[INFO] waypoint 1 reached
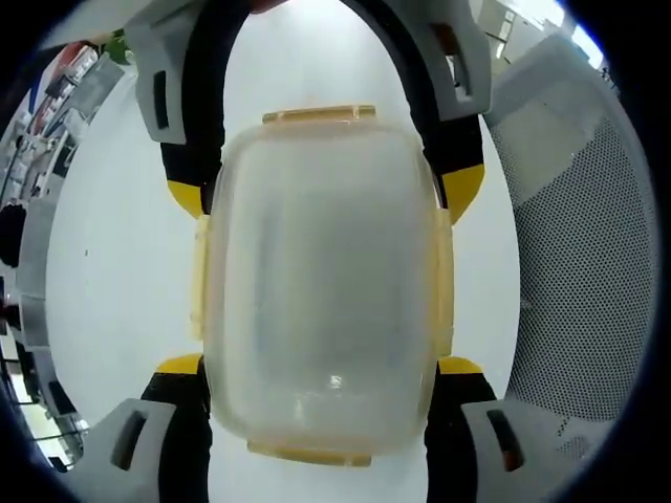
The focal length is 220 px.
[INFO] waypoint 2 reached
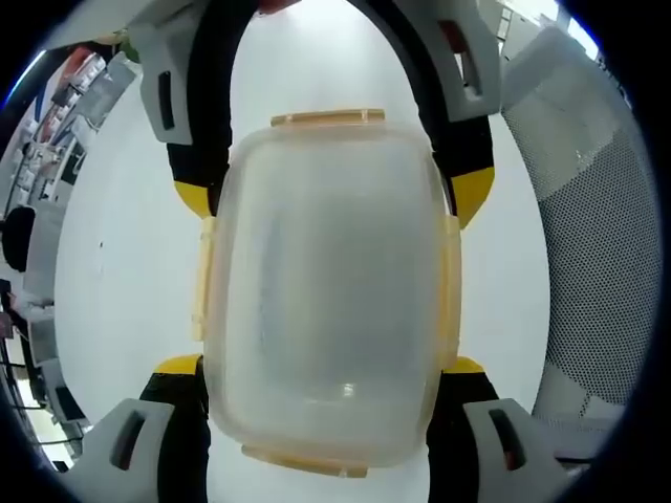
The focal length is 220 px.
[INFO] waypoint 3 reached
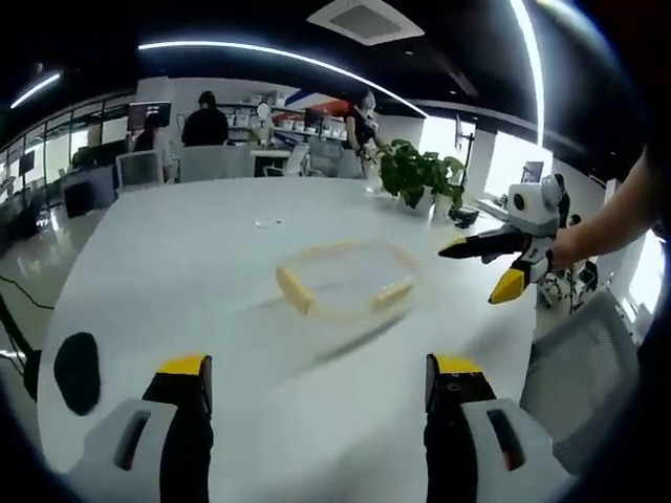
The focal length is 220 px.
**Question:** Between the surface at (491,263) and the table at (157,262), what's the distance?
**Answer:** about 81.8 cm

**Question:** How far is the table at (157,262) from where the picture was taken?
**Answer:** about 29.6 cm

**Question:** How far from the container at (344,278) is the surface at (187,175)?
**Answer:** about 127.9 cm

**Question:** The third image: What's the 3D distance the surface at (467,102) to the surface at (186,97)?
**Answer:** about 678.9 cm

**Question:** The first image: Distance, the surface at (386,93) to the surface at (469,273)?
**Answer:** about 19.5 cm

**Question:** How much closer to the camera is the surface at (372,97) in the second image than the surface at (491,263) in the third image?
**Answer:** 35.4 cm

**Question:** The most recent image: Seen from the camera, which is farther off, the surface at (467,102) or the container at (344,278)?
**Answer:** the surface at (467,102)

